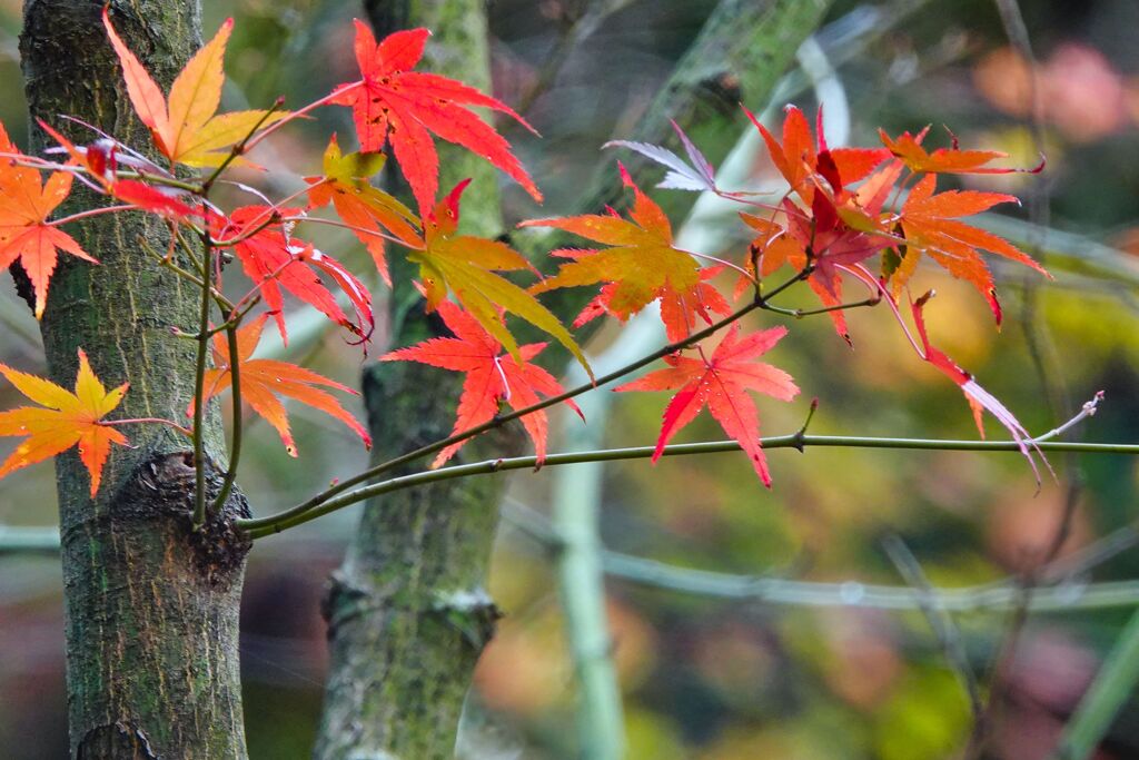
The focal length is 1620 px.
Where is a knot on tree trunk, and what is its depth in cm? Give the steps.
Location: (175, 515)
Endpoints: (117, 492), (251, 544)
Size in pixels = √((251 − 117)² + (544 − 492)²) = 144 px
Real size ≈ 4.6 cm
Distance = focal length × real size / size in pixels = 1620 × 4.6 / 144 = 51.7 cm
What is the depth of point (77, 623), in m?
0.51
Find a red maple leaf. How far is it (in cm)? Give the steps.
Location: (421, 111)
Endpoints: (357, 59), (538, 200)
Size in pixels = √((538 − 357)² + (200 − 59)²) = 229 px
Real size ≈ 7.4 cm
Distance = focal length × real size / size in pixels = 1620 × 7.4 / 229 = 52.3 cm
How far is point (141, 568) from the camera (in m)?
0.50
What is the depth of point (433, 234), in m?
0.49
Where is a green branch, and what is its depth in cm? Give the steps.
Location: (503, 418)
Endpoints: (247, 527), (799, 277)
Size in pixels = √((799 − 247)² + (527 − 277)²) = 606 px
Real size ≈ 18.7 cm
Distance = focal length × real size / size in pixels = 1620 × 18.7 / 606 = 50.0 cm
